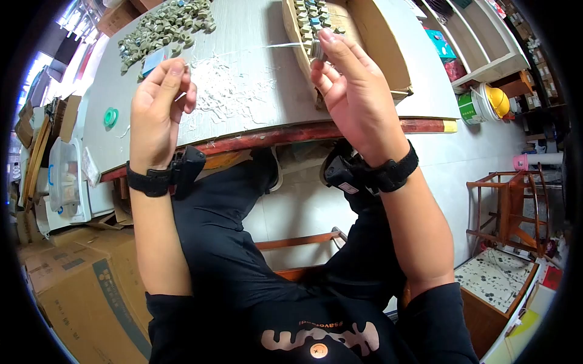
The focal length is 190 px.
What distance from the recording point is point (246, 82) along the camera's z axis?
1.075ft

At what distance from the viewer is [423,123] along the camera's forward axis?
1.193 feet

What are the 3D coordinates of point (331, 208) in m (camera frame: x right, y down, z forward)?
(0.206, 0.137, 0.976)

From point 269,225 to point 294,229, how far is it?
13.4cm

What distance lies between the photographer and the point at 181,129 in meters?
0.321

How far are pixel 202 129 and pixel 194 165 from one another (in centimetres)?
14.4

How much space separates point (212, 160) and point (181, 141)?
1.551 ft

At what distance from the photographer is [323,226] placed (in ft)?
3.170

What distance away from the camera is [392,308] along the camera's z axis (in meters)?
0.338

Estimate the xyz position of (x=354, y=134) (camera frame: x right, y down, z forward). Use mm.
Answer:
(65, -50, 184)

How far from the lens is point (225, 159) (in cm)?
83.6

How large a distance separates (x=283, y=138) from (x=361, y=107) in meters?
0.221

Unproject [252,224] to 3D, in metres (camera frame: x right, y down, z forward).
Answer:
(-0.197, 0.206, 0.885)

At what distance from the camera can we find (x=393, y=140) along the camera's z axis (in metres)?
0.154

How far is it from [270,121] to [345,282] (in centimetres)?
33.6

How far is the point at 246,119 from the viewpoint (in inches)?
12.91

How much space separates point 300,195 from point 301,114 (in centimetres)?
67.5

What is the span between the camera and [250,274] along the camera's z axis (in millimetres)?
315
